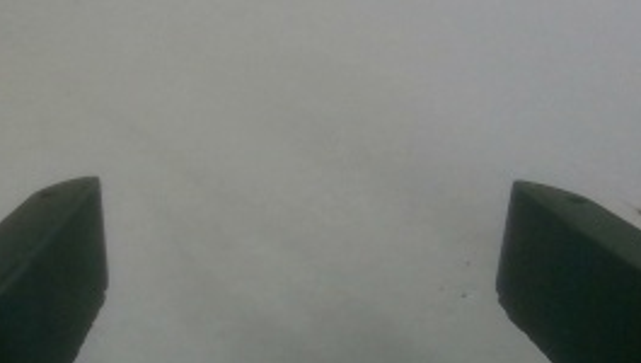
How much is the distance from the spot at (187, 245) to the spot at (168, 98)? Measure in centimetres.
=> 5.7 centimetres
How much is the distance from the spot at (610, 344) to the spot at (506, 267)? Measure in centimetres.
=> 2.2 centimetres
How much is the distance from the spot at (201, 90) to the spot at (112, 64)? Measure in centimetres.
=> 3.6 centimetres
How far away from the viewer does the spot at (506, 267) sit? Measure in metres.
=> 0.103 metres
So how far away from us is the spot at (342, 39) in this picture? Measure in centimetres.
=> 20.0 centimetres
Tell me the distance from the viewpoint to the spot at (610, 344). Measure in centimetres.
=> 8.4 centimetres
